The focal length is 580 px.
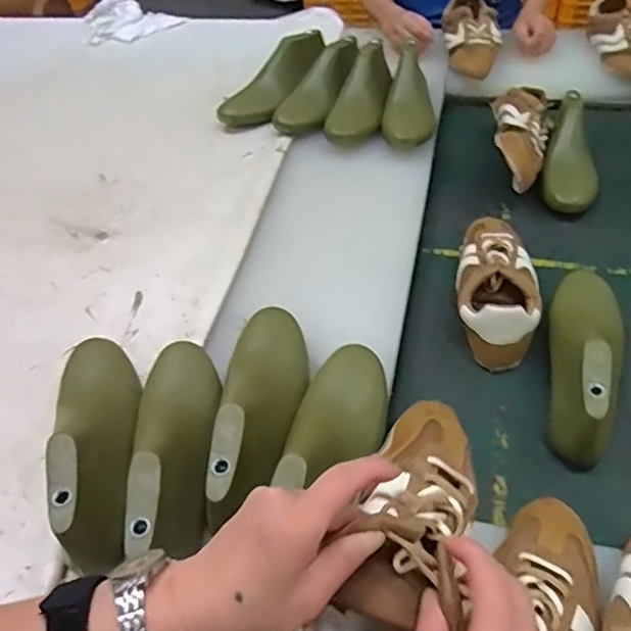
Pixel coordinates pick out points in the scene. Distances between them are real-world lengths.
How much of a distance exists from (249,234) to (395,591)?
0.584m

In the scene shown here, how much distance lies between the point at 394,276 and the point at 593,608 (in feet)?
1.507

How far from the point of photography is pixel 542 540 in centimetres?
48.2

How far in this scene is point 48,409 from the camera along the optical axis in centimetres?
66.2

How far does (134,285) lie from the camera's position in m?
0.795

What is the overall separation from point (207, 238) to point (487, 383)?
1.394 feet

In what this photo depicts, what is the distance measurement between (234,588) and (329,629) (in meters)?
0.106

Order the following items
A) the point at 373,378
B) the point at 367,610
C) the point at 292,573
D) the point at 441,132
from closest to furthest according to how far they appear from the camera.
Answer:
1. the point at 292,573
2. the point at 367,610
3. the point at 373,378
4. the point at 441,132

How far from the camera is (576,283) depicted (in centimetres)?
72.9

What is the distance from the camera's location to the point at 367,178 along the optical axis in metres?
0.930

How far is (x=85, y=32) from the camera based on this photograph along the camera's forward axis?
134.8cm

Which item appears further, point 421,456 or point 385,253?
point 385,253

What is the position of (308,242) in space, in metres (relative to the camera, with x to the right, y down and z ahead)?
(-0.009, -0.101, 0.811)

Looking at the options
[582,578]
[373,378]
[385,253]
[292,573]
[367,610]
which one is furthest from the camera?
[385,253]

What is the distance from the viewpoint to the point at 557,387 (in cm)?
65.4

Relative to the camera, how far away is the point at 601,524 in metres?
0.578

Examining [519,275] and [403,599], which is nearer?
[403,599]

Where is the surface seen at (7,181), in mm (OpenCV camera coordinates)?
(-489, -213, 928)

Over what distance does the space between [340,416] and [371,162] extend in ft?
1.639

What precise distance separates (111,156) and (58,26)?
0.665 metres

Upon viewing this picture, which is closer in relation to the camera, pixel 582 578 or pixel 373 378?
pixel 582 578

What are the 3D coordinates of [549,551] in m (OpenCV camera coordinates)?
(0.191, 0.193, 0.476)

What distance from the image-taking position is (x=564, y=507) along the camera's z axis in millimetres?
512
